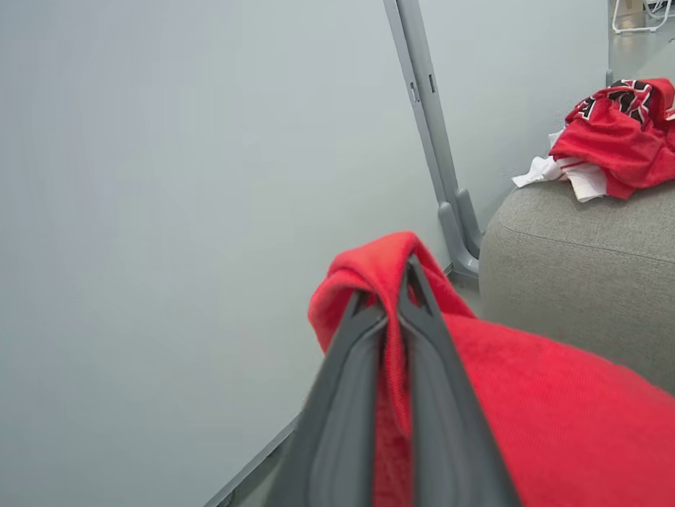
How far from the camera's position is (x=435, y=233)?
78.7 centimetres

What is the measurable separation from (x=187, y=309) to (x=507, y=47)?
0.888 m

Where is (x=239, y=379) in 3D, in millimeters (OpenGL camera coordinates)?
(-153, -200, -585)

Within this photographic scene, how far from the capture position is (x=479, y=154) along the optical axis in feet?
2.680

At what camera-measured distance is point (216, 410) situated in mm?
573

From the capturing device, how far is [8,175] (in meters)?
0.379

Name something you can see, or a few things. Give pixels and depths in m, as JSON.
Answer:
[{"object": "numbered garment", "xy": [624, 139], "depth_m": 0.341}]

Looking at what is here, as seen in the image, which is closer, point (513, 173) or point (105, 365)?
point (105, 365)

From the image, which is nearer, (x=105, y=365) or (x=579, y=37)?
(x=105, y=365)

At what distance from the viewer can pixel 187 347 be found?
527 mm

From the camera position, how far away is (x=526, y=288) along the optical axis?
449 millimetres

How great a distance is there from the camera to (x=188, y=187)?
1.578 feet

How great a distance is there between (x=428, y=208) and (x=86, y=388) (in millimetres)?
643

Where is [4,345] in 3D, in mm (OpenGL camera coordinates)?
(-359, -100, -409)

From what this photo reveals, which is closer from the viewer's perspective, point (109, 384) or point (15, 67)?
point (15, 67)

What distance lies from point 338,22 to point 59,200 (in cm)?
45.4

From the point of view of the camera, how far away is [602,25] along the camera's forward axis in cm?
104.7

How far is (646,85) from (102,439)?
800 millimetres
